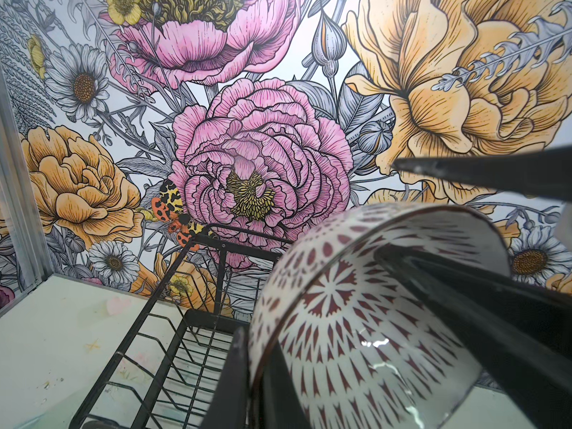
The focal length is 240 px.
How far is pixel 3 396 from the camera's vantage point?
335 millimetres

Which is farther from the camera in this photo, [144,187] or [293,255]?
[144,187]

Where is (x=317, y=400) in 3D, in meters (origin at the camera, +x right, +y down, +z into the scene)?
(0.016, 0.092, 0.134)

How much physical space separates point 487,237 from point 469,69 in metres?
0.375

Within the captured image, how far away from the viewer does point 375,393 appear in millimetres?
136

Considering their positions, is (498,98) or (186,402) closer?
(498,98)

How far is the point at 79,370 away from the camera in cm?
39.4

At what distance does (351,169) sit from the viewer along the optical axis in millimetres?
427

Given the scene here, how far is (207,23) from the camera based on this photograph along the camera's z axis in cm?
33.7

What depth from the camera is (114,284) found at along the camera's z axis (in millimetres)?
563

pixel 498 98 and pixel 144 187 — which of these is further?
pixel 144 187

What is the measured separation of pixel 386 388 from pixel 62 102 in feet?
1.915

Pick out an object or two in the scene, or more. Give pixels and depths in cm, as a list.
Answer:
- dark-and-white bowl [348,315]: 14.3 cm

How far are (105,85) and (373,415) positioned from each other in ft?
1.710

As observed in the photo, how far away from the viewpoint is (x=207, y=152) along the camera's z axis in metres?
0.417

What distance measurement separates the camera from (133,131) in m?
0.403

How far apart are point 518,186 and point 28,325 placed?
27.88 inches

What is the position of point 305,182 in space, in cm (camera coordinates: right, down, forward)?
(3.2, -5.5, 43.7)
